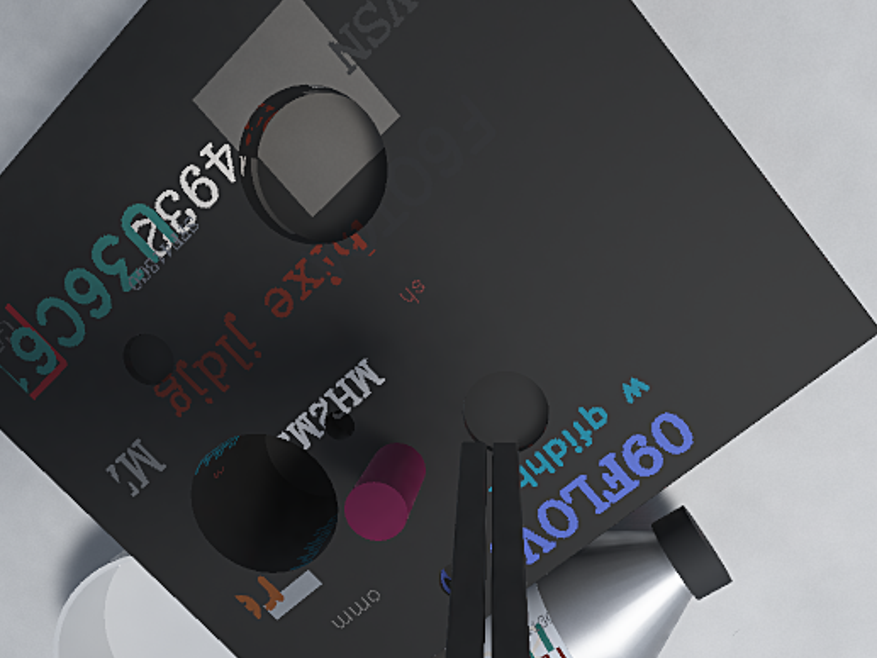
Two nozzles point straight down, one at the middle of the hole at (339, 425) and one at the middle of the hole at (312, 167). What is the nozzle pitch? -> Roughly 6.7 cm
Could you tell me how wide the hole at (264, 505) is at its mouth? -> Roughly 4.3 cm
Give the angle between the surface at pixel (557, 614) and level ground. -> Roughly 37°
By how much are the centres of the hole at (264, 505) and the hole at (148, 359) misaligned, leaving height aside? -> Roughly 5.0 cm
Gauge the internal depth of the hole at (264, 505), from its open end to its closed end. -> Roughly 5.5 cm
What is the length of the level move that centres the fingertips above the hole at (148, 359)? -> Roughly 9.6 cm
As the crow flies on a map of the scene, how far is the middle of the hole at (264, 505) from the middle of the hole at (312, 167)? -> Roughly 9.3 cm
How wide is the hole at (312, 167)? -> Roughly 3.7 cm
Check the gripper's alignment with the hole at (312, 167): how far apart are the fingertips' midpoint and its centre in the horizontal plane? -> Roughly 7.4 cm
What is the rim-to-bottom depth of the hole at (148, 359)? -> Roughly 0.3 cm
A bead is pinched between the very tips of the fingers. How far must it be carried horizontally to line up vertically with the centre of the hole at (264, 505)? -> Roughly 7.6 cm
